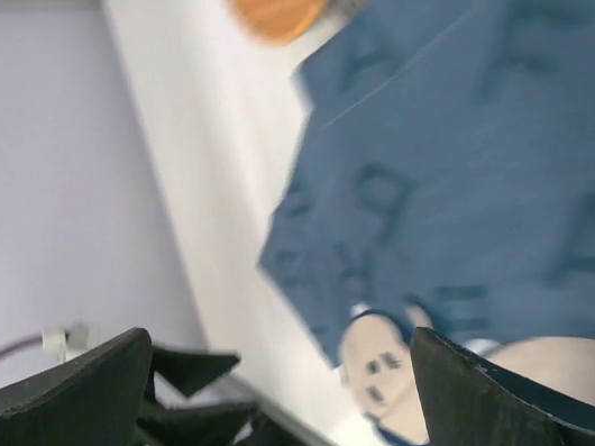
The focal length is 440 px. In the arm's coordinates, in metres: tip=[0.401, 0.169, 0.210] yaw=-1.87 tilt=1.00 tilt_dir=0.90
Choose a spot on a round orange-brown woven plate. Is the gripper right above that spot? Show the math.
Round orange-brown woven plate: pixel (276, 21)
Where the gripper would land: (564, 207)
Offset right in the image ≈ -0.255 m
Offset up in the image ≈ 0.080 m
Image right, in the arm's axes = (cos(yaw), sin(yaw)) = (cos(-1.87), sin(-1.87)) = (-0.295, -0.956)
Image up, in the arm's axes = (-sin(yaw), cos(yaw)) = (0.956, -0.295)
Move = offset right * image right + offset up * image up = -0.255 * (-0.295, -0.956) + 0.080 * (0.956, -0.295) = (0.152, 0.220) m
Target = tip + move = (0.401, 0.169) + (0.152, 0.220) = (0.553, 0.389) m
Distance to move = sqrt(0.152^2 + 0.220^2) = 0.267 m
Lined up (within 0.02 m)? 0.267 >= 0.02, so no
